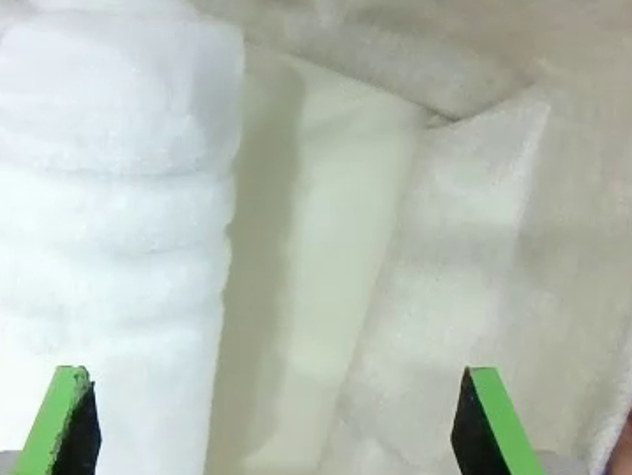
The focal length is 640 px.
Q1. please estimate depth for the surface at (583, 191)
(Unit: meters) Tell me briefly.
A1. The distance from the camera to the surface at (583, 191) is 0.157 m.

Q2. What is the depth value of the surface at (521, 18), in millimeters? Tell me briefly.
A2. Seen from the camera, the surface at (521, 18) lies at a depth of 151 mm.

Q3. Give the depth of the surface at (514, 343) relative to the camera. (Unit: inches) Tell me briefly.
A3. Seen from the camera, the surface at (514, 343) lies at a depth of 7.1 in.

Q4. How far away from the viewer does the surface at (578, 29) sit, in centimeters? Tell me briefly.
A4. The surface at (578, 29) lies at roughly 14.0 cm from the camera.

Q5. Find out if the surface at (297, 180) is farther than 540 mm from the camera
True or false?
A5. false

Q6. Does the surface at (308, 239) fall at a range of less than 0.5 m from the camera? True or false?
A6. true

